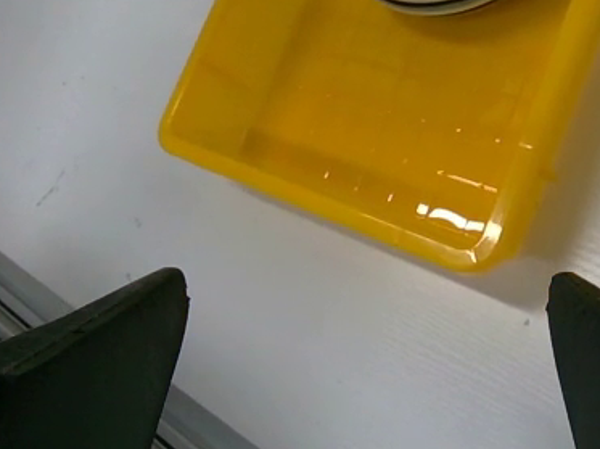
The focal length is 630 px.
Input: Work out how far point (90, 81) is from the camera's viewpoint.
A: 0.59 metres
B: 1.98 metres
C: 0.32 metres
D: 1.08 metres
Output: A: 0.59 metres
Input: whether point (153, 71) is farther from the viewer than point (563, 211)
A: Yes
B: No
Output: A: Yes
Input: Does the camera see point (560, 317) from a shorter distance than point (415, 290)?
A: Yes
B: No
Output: A: Yes
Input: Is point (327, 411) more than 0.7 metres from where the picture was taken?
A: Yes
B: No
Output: B: No
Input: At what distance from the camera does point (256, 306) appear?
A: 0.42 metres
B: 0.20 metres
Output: A: 0.42 metres
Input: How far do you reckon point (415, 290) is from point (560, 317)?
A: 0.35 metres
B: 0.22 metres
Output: B: 0.22 metres
